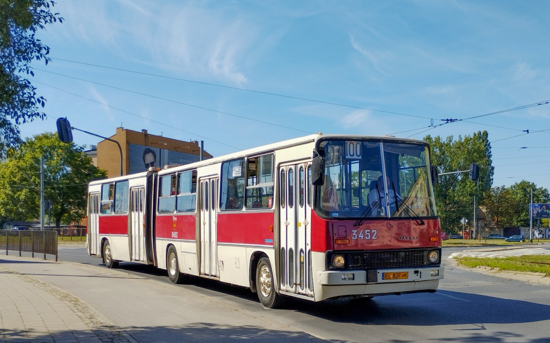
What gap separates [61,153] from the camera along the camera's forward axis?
228 ft

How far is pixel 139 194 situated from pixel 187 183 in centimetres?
379

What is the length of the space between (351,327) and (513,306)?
12.6ft

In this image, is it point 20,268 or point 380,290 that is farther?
point 20,268

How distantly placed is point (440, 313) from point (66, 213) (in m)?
67.6

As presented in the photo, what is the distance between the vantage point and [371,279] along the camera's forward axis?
9.20 meters

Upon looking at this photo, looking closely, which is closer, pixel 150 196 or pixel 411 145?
pixel 411 145

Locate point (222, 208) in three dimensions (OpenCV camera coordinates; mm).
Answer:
(-1175, 842, 12906)

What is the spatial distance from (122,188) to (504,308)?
527 inches

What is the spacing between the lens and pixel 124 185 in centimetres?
1967

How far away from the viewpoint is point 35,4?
9188 millimetres

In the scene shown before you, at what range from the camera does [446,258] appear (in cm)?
2800

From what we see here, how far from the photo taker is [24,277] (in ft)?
53.4

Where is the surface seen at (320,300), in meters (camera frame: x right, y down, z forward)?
(0.73, 2.07, 9.18)

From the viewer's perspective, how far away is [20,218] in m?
70.9

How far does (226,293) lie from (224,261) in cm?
106

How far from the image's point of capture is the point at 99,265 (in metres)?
22.1

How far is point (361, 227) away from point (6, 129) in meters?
5.93

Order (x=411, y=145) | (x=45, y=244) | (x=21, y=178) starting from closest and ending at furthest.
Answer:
(x=411, y=145)
(x=45, y=244)
(x=21, y=178)

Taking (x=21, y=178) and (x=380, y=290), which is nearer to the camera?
(x=380, y=290)

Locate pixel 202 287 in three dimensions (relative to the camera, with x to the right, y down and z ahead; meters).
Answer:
(-1.86, 2.98, 14.67)

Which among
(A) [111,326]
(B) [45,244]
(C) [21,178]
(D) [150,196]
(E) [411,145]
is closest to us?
(A) [111,326]

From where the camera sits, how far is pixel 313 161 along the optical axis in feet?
29.7
